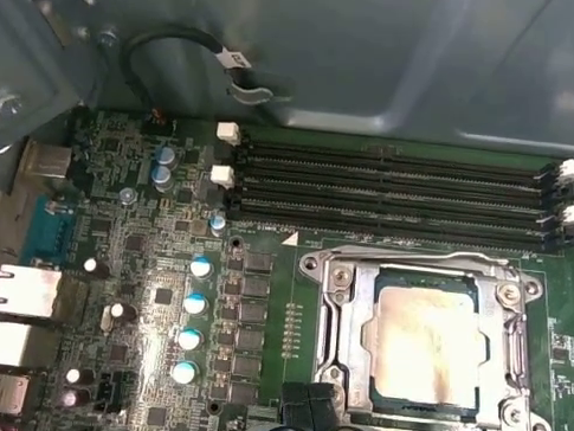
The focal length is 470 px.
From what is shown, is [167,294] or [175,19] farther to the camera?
[167,294]

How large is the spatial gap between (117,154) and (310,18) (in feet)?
0.349

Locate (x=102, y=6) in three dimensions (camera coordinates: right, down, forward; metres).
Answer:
(-0.061, -0.069, 0.154)

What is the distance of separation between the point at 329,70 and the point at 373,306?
0.094 meters

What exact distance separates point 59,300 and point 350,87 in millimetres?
138

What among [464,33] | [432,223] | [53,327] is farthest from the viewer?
[432,223]

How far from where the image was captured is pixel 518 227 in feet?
0.674

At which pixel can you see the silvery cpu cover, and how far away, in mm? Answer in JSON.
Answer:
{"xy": [358, 335], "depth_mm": 184}

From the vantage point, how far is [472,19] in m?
0.147

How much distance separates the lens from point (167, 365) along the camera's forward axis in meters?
0.183

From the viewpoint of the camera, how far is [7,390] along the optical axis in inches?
6.43

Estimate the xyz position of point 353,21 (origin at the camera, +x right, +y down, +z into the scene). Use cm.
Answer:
(2.2, -6.4, 15.7)

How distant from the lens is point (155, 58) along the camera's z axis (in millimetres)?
179

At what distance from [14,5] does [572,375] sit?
23.3cm

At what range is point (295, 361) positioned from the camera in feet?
0.608

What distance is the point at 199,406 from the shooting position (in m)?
0.179

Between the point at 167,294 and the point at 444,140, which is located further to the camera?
the point at 444,140

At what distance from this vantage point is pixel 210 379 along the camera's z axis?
0.597 feet
